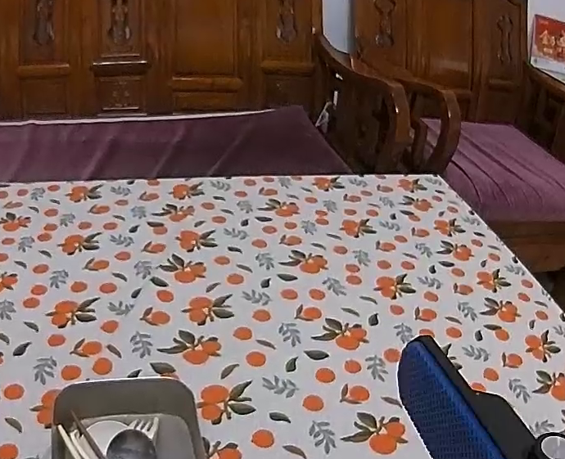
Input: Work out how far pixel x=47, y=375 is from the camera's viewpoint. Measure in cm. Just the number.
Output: 46.4
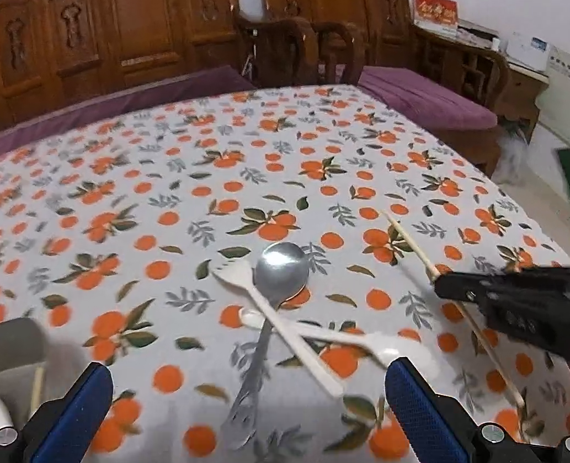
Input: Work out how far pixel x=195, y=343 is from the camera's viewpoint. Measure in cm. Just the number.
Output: 22.5
